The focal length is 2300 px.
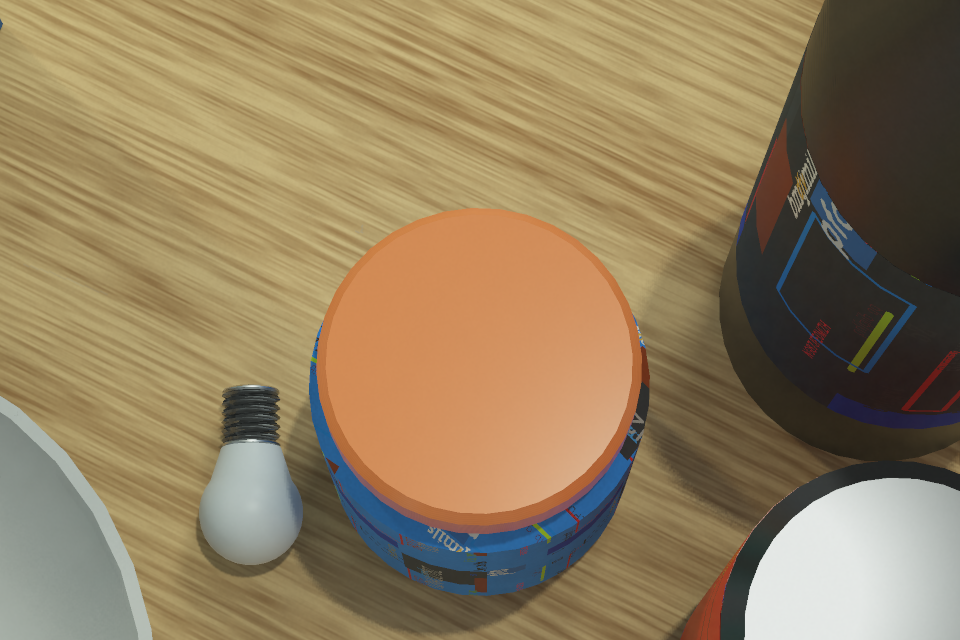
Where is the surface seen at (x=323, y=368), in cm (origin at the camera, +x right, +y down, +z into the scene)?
(-3.1, 1.0, 45.9)

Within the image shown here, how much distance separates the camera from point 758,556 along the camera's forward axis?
0.423m

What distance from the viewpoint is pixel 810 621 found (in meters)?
0.419

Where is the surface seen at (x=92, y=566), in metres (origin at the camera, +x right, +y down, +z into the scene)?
(-0.087, 0.055, 0.516)

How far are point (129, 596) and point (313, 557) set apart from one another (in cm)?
6.2

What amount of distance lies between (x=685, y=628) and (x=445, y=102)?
0.144 metres

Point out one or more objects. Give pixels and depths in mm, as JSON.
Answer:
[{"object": "bulb", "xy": [250, 482], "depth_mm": 526}]

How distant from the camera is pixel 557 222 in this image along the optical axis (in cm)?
56.5

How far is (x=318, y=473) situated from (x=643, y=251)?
0.315 ft

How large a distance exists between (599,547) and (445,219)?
114mm

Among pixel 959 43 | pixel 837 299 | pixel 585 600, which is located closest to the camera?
pixel 959 43

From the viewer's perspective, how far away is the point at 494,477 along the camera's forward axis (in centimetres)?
45.3

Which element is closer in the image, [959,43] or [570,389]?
[959,43]

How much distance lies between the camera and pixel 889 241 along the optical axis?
39.9 centimetres

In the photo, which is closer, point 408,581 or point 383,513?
point 383,513

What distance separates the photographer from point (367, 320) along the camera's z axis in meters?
0.461

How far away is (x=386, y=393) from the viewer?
45.7 cm

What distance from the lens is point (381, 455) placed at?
0.454 m
